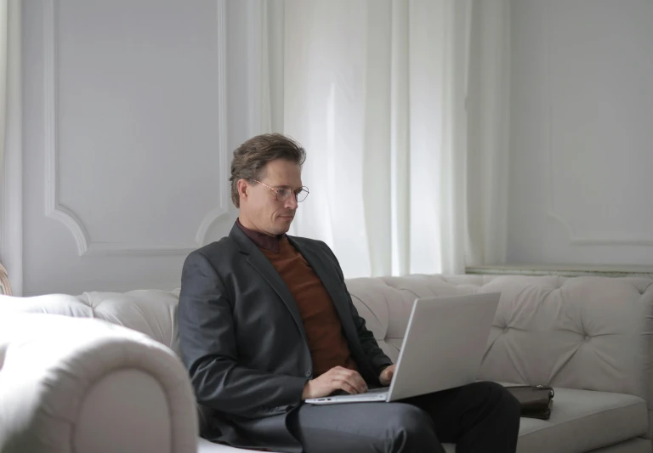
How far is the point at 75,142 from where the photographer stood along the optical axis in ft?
7.57

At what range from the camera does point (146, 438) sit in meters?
1.02

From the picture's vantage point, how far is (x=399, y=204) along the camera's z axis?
316 centimetres

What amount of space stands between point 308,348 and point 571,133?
2.09 m

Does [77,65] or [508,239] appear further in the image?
[508,239]

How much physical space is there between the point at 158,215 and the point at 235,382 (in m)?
0.91

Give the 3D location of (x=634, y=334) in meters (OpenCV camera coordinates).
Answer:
(1.00, 0.35, 2.53)

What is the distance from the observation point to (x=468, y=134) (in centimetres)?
352

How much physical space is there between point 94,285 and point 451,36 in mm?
1861

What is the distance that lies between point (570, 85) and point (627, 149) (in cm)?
40

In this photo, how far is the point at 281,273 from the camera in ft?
6.76

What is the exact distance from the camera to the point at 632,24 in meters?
3.32

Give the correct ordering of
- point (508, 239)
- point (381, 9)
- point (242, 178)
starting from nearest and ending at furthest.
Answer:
point (242, 178) → point (381, 9) → point (508, 239)

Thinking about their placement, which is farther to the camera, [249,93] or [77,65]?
[249,93]

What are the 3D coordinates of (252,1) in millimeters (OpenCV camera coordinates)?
(-265, -802, 2768)

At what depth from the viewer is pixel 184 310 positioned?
1.88 m

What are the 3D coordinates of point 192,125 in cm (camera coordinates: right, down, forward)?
(-45, -34, 261)

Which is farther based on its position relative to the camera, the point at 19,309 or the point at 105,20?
the point at 105,20

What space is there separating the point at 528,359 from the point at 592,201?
1.06 meters

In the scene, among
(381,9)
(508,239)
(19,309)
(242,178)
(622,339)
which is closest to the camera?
(19,309)

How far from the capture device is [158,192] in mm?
2512

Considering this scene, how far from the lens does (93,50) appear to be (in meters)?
2.36

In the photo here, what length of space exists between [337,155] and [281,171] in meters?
0.95
